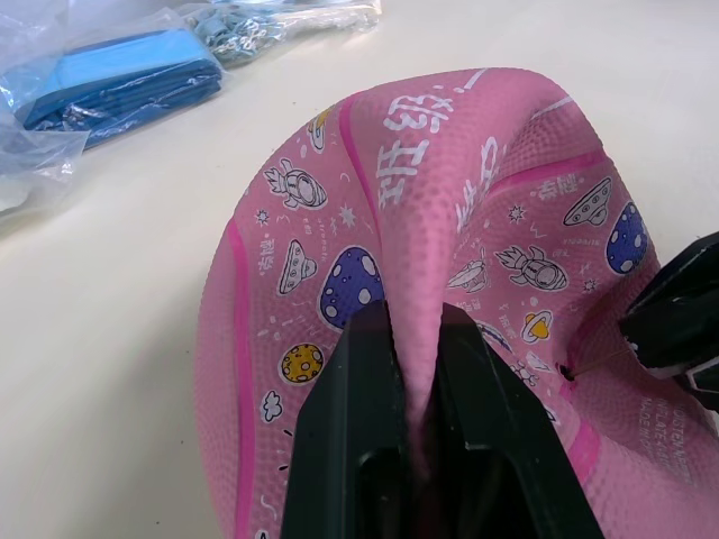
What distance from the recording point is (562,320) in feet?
0.484

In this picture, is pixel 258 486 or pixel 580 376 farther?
pixel 580 376

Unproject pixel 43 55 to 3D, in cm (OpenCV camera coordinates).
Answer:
(-28.9, -20.1, 39.9)

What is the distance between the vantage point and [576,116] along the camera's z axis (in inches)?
4.66

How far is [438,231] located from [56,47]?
1.659 feet

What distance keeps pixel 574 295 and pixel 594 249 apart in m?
0.016

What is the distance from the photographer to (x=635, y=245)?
14.0 centimetres

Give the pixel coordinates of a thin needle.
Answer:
(592, 366)

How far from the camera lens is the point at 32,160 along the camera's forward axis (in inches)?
12.01

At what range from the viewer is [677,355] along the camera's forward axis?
0.124 meters

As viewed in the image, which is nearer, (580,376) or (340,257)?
(340,257)

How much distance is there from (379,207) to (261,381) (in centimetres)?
5.4

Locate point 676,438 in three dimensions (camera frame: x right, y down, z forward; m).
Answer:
(0.094, 0.048, 0.130)

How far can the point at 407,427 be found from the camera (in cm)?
6.4

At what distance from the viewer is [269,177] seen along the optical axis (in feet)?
0.447

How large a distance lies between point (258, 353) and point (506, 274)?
81mm

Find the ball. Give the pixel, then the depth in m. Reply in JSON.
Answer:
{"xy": [448, 168], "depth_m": 0.071}

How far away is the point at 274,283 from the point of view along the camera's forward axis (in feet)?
0.399
